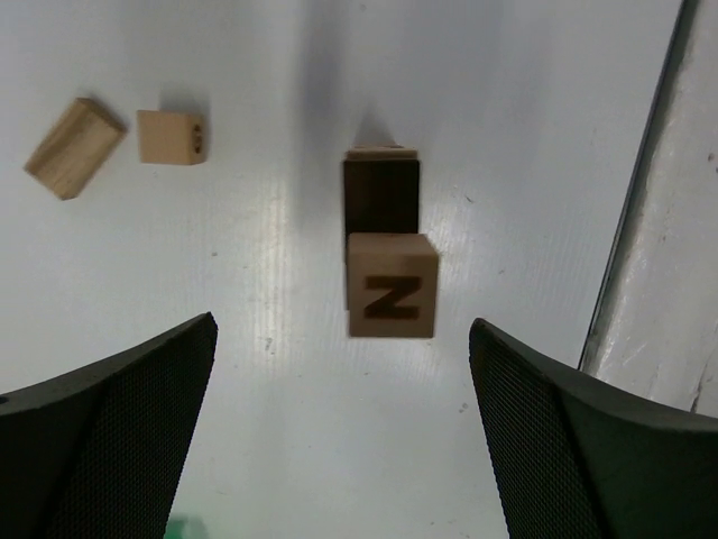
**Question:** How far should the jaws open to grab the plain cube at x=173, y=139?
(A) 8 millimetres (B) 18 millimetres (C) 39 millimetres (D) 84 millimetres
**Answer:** C

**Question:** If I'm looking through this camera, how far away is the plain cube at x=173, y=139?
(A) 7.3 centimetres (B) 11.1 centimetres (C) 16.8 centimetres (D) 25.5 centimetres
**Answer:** D

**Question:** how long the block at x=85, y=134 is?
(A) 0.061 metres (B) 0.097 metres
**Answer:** A

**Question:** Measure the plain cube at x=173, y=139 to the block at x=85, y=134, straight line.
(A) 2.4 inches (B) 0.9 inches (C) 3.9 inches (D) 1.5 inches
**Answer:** A

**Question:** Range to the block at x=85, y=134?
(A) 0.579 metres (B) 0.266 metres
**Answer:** B

